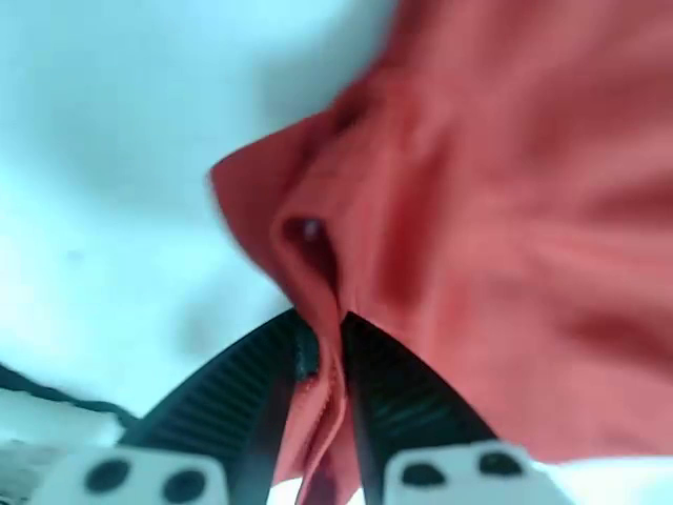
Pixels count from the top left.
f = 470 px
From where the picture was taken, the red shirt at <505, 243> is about 13.7 cm away.
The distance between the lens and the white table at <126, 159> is 12.9 cm.
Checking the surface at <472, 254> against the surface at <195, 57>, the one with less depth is the surface at <195, 57>.
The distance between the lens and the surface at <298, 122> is 12.2 cm.
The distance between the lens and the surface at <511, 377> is 15.9 cm.
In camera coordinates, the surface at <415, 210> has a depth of 13.1 cm.
